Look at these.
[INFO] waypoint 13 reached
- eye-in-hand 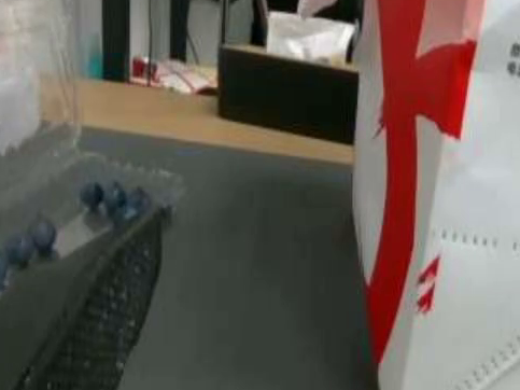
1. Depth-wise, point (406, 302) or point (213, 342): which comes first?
point (406, 302)
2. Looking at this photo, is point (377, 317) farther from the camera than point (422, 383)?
Yes.
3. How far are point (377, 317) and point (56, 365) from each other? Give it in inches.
9.0
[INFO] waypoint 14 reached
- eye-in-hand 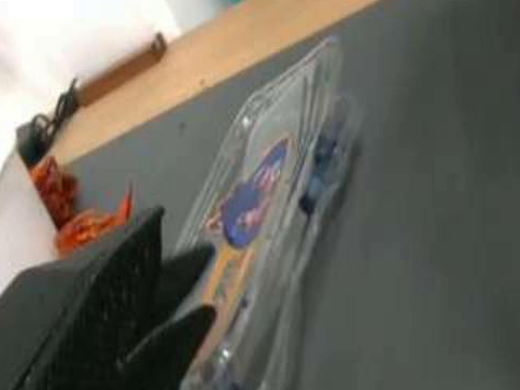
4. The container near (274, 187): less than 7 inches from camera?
No.
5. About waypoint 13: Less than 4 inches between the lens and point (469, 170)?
No.
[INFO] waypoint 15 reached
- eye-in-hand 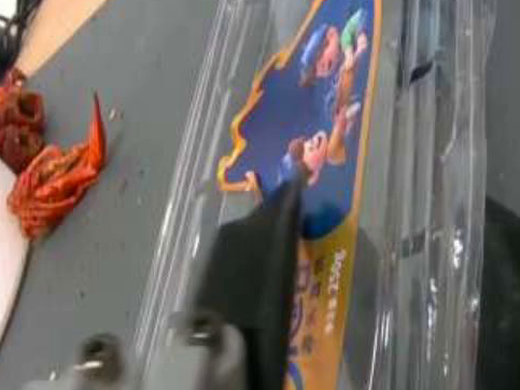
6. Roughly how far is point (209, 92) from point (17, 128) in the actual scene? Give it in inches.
8.3
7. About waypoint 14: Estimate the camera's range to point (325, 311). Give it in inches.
11.1
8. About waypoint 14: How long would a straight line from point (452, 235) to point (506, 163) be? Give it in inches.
1.9
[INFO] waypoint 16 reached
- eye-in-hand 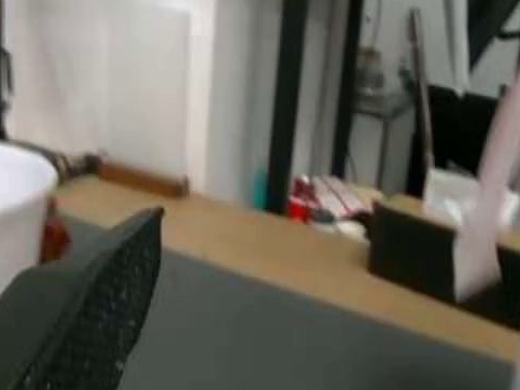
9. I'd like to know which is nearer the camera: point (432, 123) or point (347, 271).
point (347, 271)
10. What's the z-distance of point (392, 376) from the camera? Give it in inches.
19.6
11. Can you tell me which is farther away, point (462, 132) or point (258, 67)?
point (462, 132)
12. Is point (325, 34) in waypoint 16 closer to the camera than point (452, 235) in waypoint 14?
No.
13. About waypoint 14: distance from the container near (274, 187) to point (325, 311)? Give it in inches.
2.6
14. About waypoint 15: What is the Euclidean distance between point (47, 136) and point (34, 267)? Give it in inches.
4.5
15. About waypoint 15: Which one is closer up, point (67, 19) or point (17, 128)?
point (17, 128)
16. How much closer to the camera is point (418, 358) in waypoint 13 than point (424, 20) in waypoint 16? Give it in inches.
92.1
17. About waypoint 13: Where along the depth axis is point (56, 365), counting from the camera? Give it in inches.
3.2
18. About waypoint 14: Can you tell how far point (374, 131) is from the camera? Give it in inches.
14.5
